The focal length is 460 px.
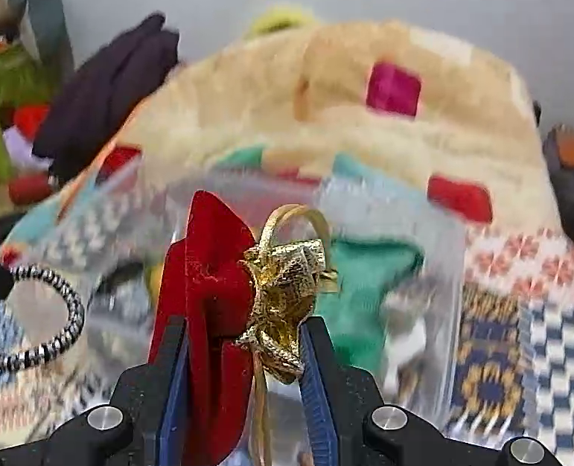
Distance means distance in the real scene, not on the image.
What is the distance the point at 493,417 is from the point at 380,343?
11.2cm

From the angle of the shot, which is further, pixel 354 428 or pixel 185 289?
pixel 185 289

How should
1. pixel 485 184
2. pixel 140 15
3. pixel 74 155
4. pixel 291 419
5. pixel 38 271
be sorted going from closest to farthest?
1. pixel 38 271
2. pixel 291 419
3. pixel 485 184
4. pixel 74 155
5. pixel 140 15

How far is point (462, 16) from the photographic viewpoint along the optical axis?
1.34 m

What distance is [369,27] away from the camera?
2.521ft

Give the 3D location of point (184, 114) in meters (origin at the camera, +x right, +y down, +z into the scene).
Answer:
(-0.180, -0.211, 0.785)

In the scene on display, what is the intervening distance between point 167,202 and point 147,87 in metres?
0.59

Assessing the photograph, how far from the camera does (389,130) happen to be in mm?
653

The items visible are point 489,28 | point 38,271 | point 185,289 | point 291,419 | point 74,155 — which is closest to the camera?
point 185,289

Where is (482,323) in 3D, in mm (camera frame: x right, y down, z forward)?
(145, 67, 314)

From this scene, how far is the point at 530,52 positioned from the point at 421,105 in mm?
988

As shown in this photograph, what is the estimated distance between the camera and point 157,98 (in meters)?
0.83

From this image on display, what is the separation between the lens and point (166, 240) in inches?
15.64

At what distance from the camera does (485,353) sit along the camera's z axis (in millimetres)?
293

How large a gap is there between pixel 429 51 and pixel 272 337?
2.448 ft

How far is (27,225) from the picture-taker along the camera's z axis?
2.155ft

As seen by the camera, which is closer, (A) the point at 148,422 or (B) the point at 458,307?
(A) the point at 148,422

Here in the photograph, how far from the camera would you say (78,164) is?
0.88 metres

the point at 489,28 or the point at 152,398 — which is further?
the point at 489,28

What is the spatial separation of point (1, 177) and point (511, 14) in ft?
5.34

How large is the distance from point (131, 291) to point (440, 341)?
0.611 ft

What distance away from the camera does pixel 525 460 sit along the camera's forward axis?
0.07m

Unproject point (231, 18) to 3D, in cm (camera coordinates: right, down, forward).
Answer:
(-18.8, -76.9, 151.5)
